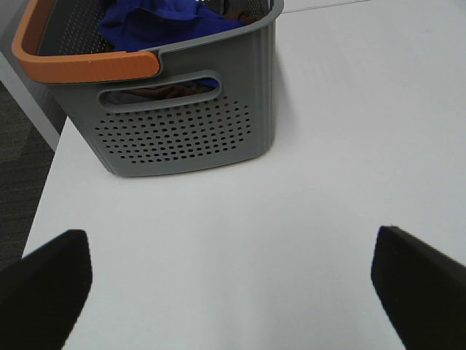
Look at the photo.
### How far are the tips of the gripper jaws from the orange handle located at (120,65) in inches? Round it. Just the number.
10

